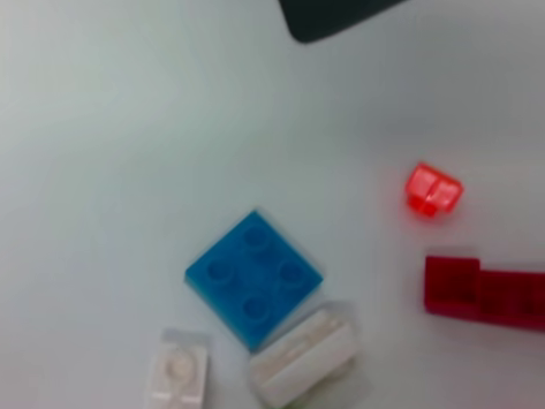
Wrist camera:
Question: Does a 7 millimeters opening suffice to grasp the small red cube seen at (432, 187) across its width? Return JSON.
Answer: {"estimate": false}

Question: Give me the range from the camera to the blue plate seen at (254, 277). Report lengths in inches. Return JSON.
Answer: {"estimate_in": 8.5}

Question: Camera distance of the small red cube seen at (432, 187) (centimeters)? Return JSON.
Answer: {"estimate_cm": 22.7}

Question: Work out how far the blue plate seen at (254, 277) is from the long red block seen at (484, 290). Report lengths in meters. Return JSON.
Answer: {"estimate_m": 0.070}

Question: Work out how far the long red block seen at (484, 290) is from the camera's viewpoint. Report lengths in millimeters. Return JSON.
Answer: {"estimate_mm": 215}

